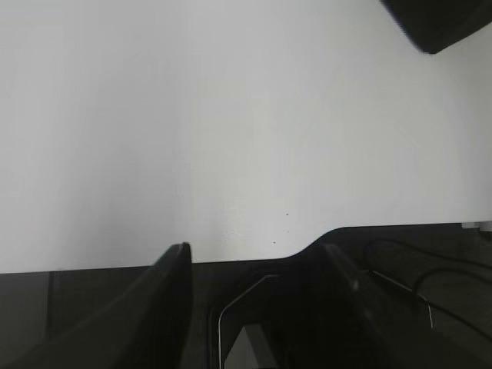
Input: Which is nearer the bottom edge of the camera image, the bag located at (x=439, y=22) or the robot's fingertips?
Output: the robot's fingertips
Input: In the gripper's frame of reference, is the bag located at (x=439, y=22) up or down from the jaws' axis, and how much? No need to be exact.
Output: up: 0.07 m
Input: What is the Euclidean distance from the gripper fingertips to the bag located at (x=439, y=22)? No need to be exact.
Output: about 0.32 m
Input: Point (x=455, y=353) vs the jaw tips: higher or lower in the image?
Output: lower
